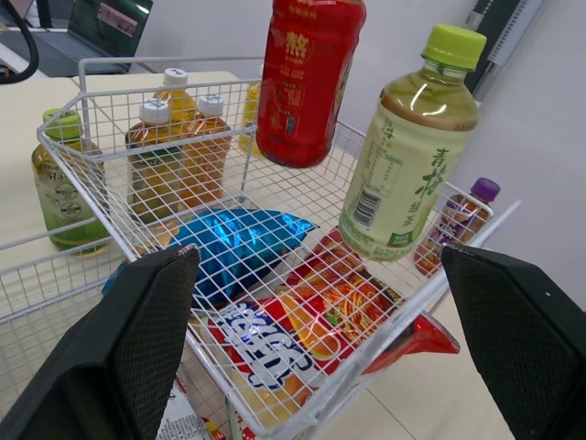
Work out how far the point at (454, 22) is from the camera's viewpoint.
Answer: around 69.4 centimeters
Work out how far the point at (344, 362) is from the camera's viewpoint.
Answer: around 13.3 centimeters
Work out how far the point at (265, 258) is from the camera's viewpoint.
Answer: around 32.9 centimeters
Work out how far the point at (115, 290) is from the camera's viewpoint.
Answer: around 6.9 centimeters
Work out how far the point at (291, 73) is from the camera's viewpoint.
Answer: around 21.7 centimeters
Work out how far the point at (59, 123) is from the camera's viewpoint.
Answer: around 24.8 centimeters
